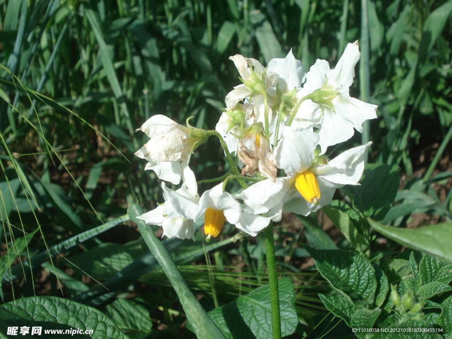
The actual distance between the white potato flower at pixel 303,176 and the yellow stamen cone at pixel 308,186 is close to 3mm.
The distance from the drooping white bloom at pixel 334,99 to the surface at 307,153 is 25mm.
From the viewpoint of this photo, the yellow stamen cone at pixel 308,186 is 100mm away.
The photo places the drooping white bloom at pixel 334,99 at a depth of 116mm.
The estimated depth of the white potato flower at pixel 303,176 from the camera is 101mm.
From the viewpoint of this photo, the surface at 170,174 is 113mm away.
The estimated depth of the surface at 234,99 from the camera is 116mm.
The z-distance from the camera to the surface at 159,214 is 113mm.
